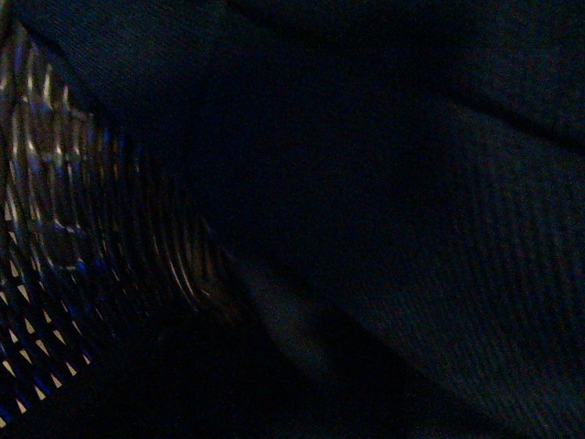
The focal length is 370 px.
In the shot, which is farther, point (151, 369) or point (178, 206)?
point (178, 206)

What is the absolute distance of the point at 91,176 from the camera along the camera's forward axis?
170 millimetres

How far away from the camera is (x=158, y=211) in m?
0.18

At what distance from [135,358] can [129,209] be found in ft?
0.38

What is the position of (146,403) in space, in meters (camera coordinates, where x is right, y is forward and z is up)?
(-0.032, 0.080, -0.040)

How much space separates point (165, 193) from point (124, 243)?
33 millimetres

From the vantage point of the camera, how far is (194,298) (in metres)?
0.18

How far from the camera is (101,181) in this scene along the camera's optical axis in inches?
6.76

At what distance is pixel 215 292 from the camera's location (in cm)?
18.0

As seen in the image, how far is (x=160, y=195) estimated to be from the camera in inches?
6.90

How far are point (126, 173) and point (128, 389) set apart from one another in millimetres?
124

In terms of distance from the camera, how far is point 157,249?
0.592ft

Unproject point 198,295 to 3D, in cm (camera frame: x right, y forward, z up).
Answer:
(-4.7, 18.1, -3.6)

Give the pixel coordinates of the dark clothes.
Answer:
(411, 230)

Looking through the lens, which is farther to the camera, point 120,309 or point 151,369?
point 120,309

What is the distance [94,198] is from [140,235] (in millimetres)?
27

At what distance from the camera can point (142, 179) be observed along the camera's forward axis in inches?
6.85
